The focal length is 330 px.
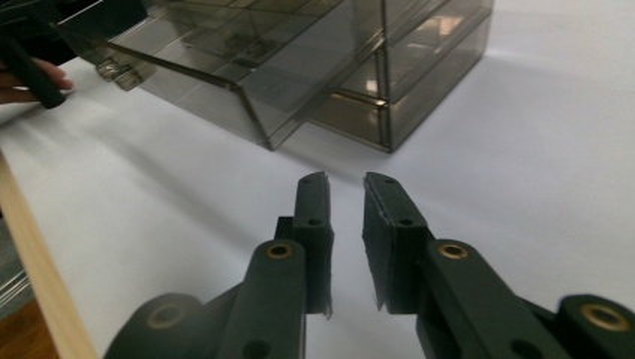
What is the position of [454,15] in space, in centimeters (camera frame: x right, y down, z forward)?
(8.4, -10.0, 19.8)

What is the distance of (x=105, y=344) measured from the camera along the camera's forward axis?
0.160m

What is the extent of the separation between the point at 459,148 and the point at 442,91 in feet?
0.161

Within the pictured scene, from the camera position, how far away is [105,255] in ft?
0.655

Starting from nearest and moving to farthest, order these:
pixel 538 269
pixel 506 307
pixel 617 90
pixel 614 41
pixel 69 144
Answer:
pixel 506 307, pixel 538 269, pixel 617 90, pixel 614 41, pixel 69 144

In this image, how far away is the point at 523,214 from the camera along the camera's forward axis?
0.527 feet

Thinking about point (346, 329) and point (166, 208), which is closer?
point (346, 329)

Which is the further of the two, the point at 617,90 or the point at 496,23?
the point at 496,23

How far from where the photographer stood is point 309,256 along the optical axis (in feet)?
0.241

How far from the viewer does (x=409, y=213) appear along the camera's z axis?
80 millimetres

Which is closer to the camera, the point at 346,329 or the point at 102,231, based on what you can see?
the point at 346,329

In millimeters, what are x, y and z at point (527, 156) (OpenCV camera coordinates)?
(119, -13, 183)

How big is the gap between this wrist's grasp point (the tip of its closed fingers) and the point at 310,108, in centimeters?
4.8

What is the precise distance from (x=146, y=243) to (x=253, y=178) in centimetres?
7.7

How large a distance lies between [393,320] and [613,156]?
0.484ft

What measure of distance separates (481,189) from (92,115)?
1.187ft

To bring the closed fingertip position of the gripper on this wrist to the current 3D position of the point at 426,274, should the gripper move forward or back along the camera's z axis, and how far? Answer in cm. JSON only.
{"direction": "back", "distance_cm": 4.2}

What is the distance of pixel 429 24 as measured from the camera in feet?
0.592

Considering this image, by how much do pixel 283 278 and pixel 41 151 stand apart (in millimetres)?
355

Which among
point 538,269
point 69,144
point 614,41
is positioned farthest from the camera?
point 69,144

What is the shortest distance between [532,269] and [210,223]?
17.0cm

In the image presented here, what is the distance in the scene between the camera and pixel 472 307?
0.175 ft

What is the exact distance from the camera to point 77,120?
33.3cm

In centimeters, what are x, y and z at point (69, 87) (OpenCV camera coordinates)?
(-29.1, -10.8, 38.0)

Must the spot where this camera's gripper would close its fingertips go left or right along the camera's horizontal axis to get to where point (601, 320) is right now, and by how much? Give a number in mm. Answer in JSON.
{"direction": "right", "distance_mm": 38}

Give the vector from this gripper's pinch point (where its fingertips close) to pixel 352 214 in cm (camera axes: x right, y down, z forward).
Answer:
(1.1, 1.3, 6.9)

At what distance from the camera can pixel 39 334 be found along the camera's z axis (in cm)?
32.7
